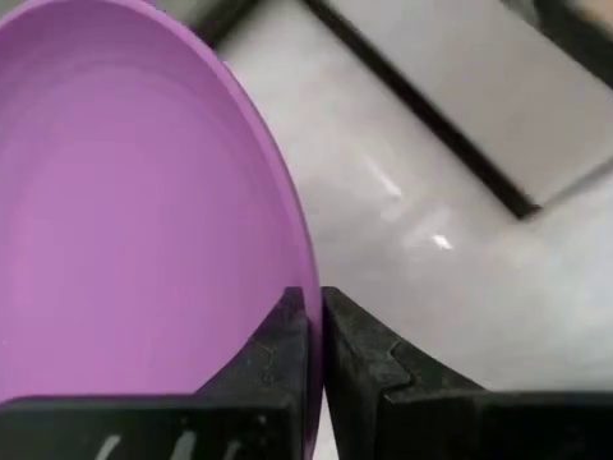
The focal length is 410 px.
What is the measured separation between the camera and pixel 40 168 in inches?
6.31

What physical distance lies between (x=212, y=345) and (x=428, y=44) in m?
0.20

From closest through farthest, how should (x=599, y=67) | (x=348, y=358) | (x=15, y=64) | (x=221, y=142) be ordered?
(x=348, y=358), (x=221, y=142), (x=15, y=64), (x=599, y=67)

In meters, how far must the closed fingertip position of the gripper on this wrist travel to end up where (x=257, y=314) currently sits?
0.02

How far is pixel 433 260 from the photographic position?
232 millimetres

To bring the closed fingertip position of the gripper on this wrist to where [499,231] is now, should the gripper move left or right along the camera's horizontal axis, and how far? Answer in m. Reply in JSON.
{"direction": "right", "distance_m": 0.098}

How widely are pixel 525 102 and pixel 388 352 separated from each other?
203 millimetres

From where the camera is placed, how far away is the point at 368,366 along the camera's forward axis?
6.5 cm

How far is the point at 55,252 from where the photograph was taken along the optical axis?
161 mm

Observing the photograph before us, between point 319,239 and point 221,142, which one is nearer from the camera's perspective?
point 221,142

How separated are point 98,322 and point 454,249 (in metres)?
0.18

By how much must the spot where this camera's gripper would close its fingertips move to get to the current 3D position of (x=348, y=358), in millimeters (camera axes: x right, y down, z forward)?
(4, 3, -34)

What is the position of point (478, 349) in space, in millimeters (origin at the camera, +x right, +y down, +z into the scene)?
(90, 63, 223)

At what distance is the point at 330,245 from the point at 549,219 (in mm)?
116

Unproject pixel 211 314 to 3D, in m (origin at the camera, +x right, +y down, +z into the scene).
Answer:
(-0.031, 0.028, 0.132)

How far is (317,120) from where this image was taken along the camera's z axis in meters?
0.26

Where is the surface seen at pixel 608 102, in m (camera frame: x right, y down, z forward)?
(0.148, -0.062, 0.211)

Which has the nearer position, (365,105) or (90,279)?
(90,279)

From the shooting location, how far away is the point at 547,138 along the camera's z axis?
0.22 meters

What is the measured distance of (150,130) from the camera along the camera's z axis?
5.37 inches

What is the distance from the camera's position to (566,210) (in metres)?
0.21

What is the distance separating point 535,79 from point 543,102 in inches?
0.51

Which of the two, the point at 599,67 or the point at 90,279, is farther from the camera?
the point at 599,67

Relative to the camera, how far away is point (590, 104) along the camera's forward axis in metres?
0.21

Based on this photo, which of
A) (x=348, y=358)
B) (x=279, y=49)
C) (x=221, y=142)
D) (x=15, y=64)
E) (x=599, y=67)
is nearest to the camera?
(x=348, y=358)

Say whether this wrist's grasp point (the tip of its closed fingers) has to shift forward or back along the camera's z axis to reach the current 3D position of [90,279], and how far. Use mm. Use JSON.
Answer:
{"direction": "forward", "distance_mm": 45}

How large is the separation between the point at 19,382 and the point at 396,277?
0.19 meters
